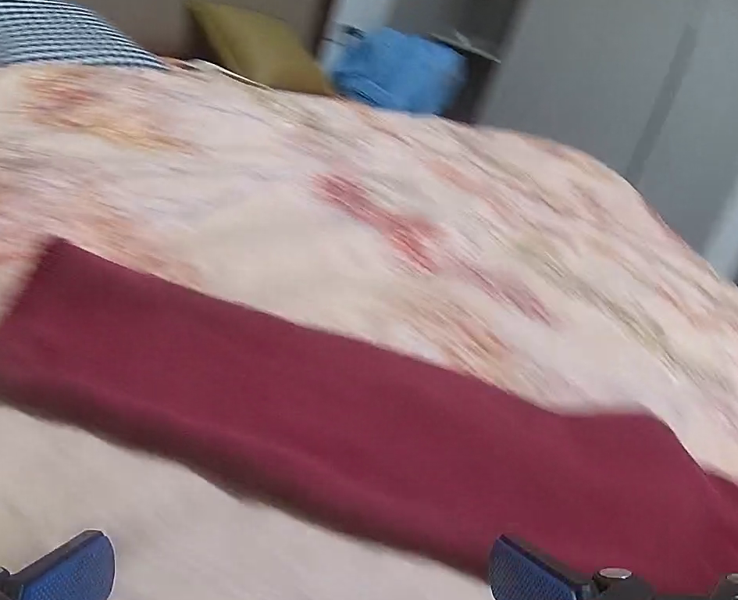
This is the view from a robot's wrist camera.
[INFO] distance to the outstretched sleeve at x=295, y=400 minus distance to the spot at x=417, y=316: -12.6 cm
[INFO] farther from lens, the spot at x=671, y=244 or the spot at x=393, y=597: the spot at x=671, y=244
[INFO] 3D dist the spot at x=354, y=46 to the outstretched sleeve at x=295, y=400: 254.8 cm
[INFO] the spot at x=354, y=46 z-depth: 246.7 cm
